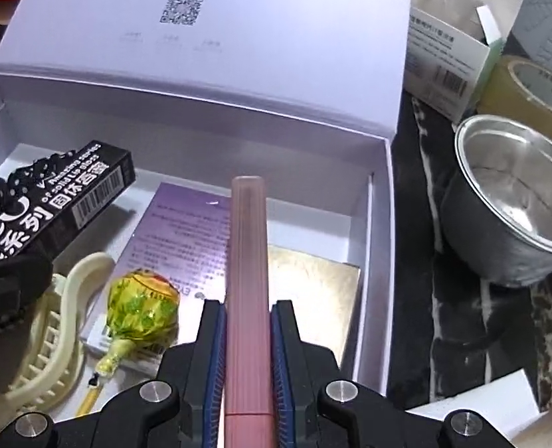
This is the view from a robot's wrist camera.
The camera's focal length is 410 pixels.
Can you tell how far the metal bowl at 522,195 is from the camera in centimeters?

Close to 22.0 cm.

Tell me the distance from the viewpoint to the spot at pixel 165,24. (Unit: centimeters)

That's 17.7 cm.

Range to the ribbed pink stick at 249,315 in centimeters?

Maybe 12.0 cm.

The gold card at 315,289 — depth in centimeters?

The gold card at 315,289 sits about 14.1 cm away.

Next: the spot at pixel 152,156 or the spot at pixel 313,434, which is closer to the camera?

The spot at pixel 313,434 is nearer.

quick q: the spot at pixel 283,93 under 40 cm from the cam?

Yes.

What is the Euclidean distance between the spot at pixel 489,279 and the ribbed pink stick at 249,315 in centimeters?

About 13.8 cm.

